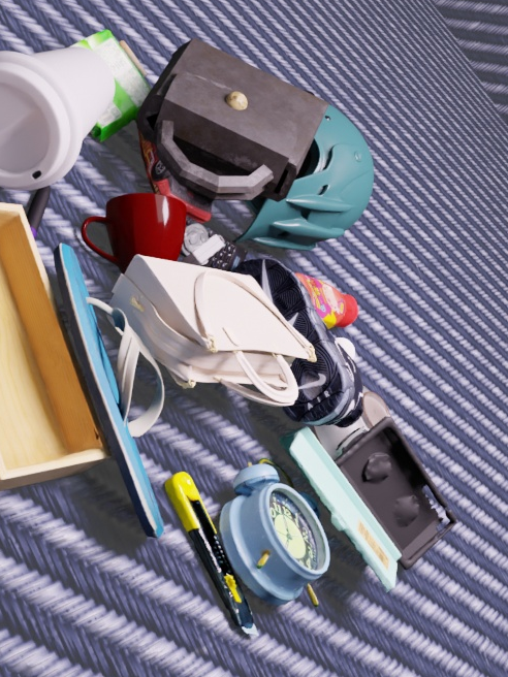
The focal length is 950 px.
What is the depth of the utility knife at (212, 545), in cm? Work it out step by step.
Opposite edges: (174, 473), (251, 637)
Actual span across the line of sight: about 17.4 cm
Span in the image = sqrt((251 - 174)^2 + (637 - 473)^2) = 181 px
Depth = focal length * actual span / span in the image = 950 * 17.4 / 181 = 91.3 cm
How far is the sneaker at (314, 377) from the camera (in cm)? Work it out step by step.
Opposite edges: (273, 258), (335, 425)
Actual span across the line of sight: about 21.6 cm
Span in the image = sqrt((335 - 273)^2 + (425 - 258)^2) = 178 px
Depth = focal length * actual span / span in the image = 950 * 21.6 / 178 = 115.3 cm
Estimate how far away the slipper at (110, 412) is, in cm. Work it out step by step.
Opposite edges: (56, 247), (151, 537)
Actual span across the line of sight: about 27.8 cm
Span in the image = sqrt((151 - 56)^2 + (537 - 247)^2) = 305 px
Depth = focal length * actual span / span in the image = 950 * 27.8 / 305 = 86.6 cm
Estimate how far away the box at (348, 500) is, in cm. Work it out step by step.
Opposite edges: (287, 435), (396, 583)
Actual span across the line of sight: about 20.3 cm
Span in the image = sqrt((396 - 287)^2 + (583 - 435)^2) = 184 px
Depth = focal length * actual span / span in the image = 950 * 20.3 / 184 = 104.8 cm
